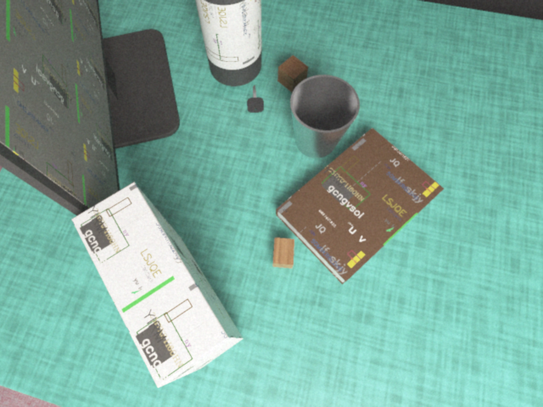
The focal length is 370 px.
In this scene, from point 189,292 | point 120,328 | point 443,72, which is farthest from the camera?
point 443,72

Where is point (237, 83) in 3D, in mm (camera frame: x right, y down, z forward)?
(-56, -195, 589)

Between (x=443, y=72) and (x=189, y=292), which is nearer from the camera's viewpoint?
(x=189, y=292)

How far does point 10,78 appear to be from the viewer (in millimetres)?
247

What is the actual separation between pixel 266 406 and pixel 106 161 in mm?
346

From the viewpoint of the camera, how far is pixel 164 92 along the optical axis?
0.578 m

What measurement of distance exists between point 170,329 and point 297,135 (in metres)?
0.322

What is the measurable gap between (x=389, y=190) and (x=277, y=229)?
160 millimetres

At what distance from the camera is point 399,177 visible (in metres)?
0.516

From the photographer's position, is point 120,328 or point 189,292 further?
point 120,328

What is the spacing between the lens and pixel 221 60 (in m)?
0.544

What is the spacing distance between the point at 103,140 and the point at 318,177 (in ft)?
0.927

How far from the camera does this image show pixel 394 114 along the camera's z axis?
580 mm

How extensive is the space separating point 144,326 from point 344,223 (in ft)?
0.973

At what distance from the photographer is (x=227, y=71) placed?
0.563 m

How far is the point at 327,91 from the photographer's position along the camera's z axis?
20.11 inches

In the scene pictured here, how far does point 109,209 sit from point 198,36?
438 mm

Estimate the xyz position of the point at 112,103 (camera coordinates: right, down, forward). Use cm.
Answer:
(-25.5, -16.0, 56.9)

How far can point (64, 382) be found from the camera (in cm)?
43.8

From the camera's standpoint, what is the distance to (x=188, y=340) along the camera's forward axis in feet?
0.903

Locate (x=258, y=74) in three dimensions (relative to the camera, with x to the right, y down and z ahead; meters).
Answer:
(-0.022, -0.214, 0.602)

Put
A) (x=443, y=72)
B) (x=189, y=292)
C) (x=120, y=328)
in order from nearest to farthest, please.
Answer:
(x=189, y=292) < (x=120, y=328) < (x=443, y=72)
